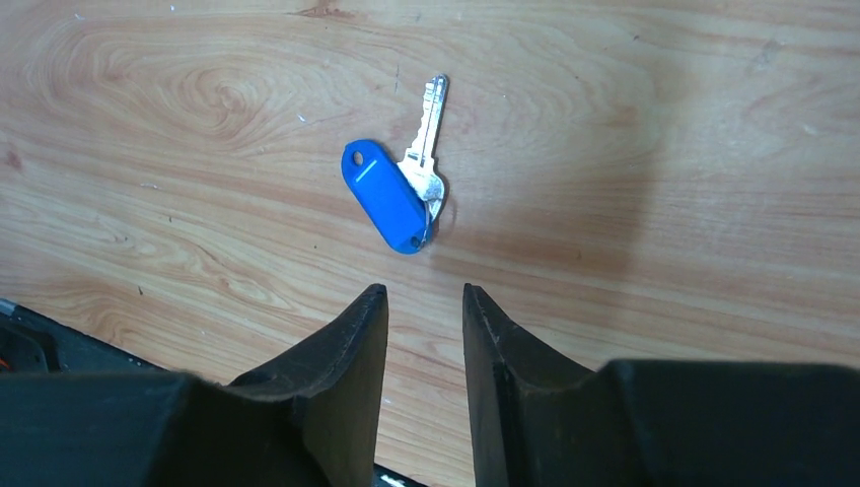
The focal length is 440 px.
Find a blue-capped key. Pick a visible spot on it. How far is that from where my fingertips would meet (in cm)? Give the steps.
Where the fingertips would meet: pixel (408, 293), depth ≈ 14.9 cm
Blue-capped key: pixel (377, 183), depth ≈ 16.4 cm
Forward = object depth - fingertip depth = 16.4 - 14.9 = 1.5 cm
Right of the fingertips ≈ -1.2 cm
Down from the fingertips ≈ -4.0 cm
Straight-line distance = sqrt(forward^2 + right^2 + down^2) = sqrt(1.5^2 + (-1.2)^2 + (-4.0)^2) = 4.4 cm
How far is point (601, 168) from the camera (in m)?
0.135
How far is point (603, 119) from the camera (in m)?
0.131
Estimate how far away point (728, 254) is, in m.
0.127
